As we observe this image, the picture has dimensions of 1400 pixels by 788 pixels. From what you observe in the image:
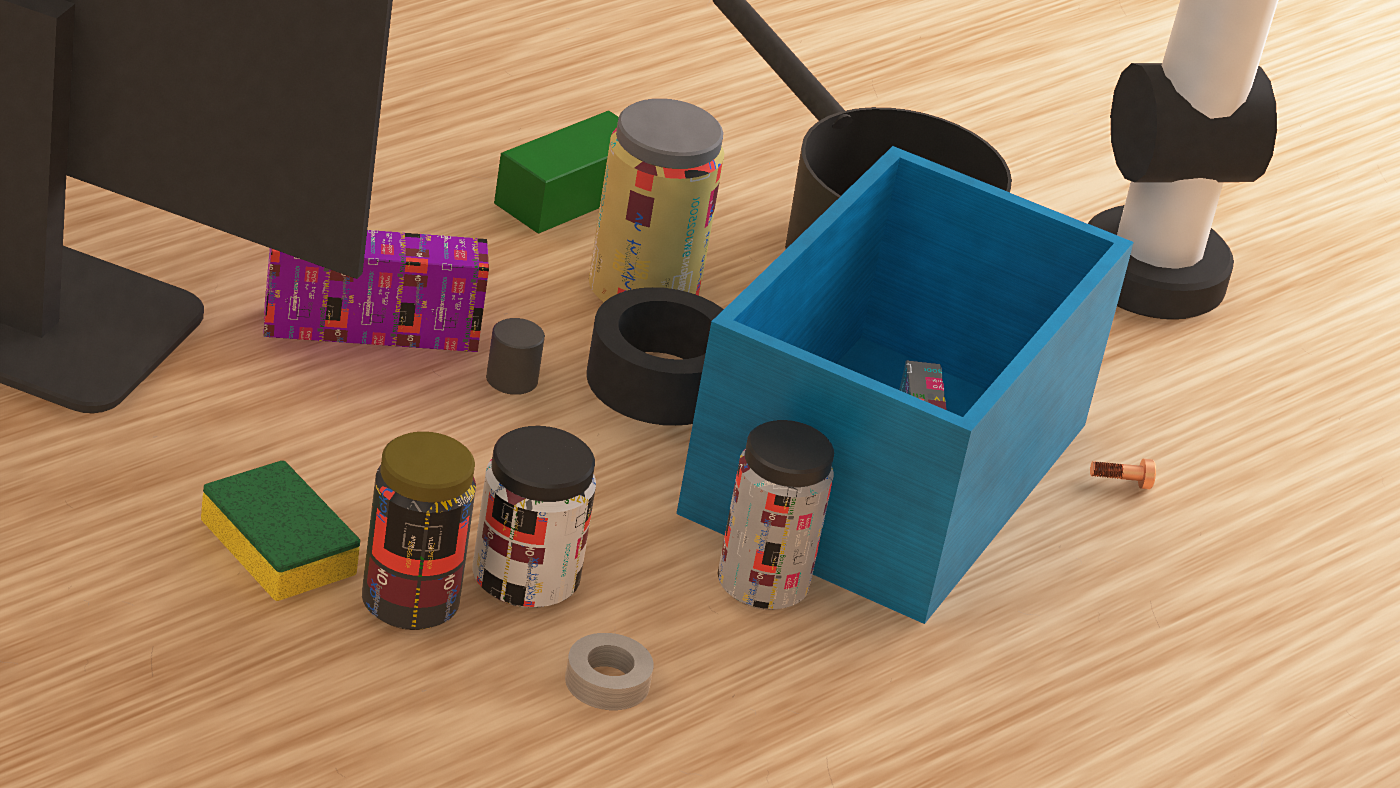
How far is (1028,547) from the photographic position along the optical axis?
252.6 cm

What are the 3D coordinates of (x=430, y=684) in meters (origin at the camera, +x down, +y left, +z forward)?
(0.193, 0.179, 2.304)

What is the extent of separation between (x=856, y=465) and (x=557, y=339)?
0.347 m

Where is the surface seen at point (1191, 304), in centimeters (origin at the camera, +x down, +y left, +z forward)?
(-7.2, -39.6, 279.4)

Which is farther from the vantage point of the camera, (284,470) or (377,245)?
(377,245)

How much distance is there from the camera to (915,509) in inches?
94.12

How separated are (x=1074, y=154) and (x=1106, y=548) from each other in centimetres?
55.6

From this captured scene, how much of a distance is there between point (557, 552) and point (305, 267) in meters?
0.349

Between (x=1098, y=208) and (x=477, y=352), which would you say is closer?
(x=477, y=352)

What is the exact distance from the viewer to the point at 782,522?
2369 millimetres

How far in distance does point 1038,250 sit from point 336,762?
700mm

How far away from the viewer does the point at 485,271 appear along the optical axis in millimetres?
2578

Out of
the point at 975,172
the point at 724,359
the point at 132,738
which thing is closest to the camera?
the point at 132,738

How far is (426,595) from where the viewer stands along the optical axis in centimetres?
232.3

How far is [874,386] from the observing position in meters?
2.363

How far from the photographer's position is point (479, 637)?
2.351m

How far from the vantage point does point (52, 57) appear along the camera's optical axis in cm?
240.0
